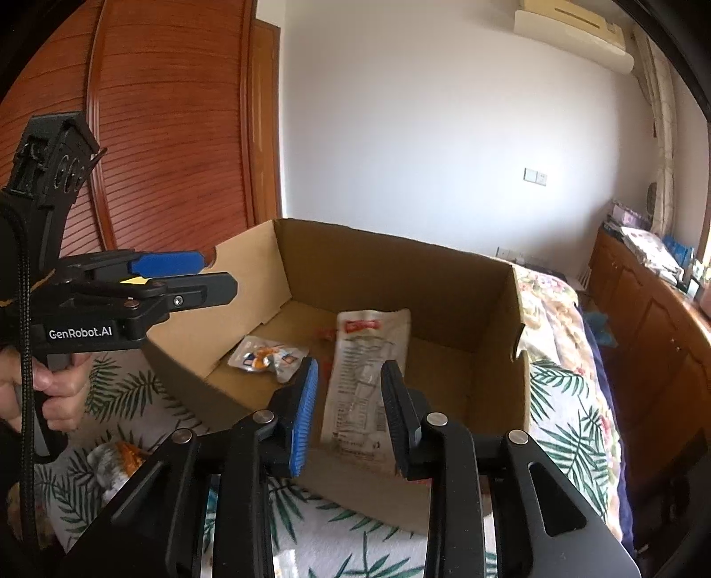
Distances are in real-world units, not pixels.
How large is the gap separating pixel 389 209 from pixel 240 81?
1369 mm

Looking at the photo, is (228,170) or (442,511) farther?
(228,170)

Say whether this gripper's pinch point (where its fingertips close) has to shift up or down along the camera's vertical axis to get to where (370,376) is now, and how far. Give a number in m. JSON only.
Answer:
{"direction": "down", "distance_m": 0.036}

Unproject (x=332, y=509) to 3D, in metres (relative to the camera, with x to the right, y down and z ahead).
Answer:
(-0.012, 0.165, 0.163)

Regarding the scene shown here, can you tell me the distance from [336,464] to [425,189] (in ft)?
6.286

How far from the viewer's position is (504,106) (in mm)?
1220

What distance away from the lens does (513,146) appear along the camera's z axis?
133.7 centimetres

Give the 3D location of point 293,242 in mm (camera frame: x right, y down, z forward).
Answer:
(-72, -70, 353)

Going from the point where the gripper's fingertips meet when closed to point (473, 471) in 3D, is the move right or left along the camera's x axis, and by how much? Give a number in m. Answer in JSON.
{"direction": "right", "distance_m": 0.030}

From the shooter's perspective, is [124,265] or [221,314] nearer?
[124,265]

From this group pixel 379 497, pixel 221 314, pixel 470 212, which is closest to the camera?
pixel 379 497

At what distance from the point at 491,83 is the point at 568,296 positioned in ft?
4.537

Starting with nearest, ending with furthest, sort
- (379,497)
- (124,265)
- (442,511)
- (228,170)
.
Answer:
(442,511) → (379,497) → (124,265) → (228,170)

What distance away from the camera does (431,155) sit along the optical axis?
5.288 feet

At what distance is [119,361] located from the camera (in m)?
0.270

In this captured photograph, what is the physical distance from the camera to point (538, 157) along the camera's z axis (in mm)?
1293

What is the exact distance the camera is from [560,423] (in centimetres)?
20.6

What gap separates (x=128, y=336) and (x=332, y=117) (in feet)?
6.911

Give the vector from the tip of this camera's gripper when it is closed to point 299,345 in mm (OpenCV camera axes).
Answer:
(-59, 23, 190)

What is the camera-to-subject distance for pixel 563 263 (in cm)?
153.4

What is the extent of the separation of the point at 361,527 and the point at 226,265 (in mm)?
291

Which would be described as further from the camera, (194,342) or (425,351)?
(425,351)

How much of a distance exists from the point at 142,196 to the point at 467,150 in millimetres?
1788

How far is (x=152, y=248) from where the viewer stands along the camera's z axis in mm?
763

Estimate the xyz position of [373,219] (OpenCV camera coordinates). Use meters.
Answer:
(0.190, -0.577, 2.035)

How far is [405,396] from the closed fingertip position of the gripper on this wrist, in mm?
43

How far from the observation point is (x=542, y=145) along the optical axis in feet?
4.054
